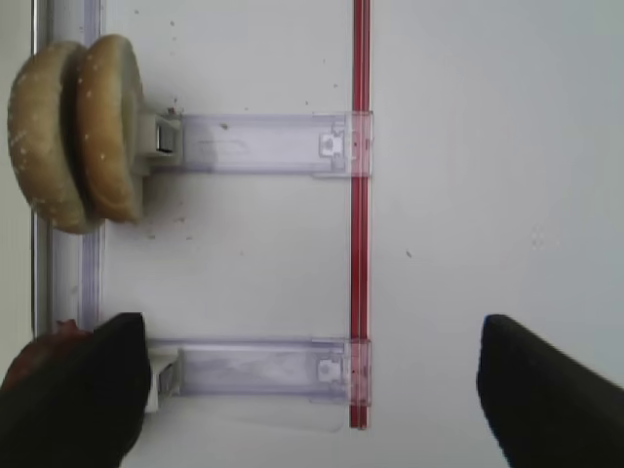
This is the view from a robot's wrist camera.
> Is point (x=466, y=417) more distant from the camera than 20 in? (Y/N)
N
> What distance separates the spot at (x=38, y=352) from the camera (inches)? No need to be exact. Use a full sentence.
The camera's distance to the spot at (x=38, y=352) comes out to 9 in.
> Depth check: which is nearer the camera, point (x=502, y=333) or point (x=163, y=343)? Use a full sentence.
Comparing point (x=502, y=333) with point (x=163, y=343), the nearer to the camera is point (x=502, y=333).
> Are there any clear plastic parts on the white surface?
Yes, there are.
> Find the distance between the spot at (x=38, y=352) and point (x=110, y=310). Answer in inches. No need to be exact. Use a full sentence.
In the real scene, the spot at (x=38, y=352) and point (x=110, y=310) are separated by 2 in, point to point.
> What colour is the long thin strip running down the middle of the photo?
Red
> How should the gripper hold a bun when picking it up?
Gently, so it isn't squashed.
